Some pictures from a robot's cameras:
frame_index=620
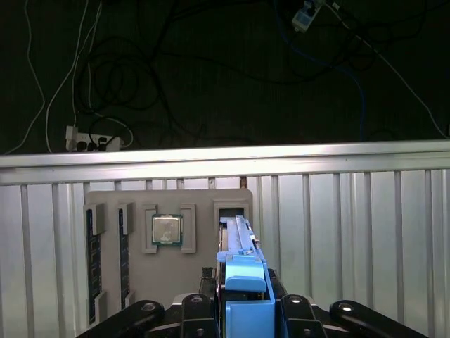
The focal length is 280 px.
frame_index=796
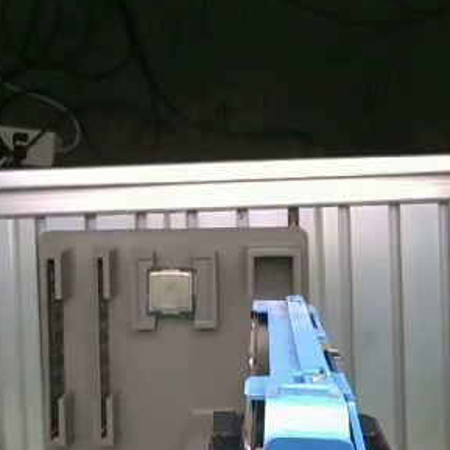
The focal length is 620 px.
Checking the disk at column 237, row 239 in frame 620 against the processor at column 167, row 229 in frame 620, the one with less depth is the disk.
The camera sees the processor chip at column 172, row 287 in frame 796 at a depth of 46.6 cm.
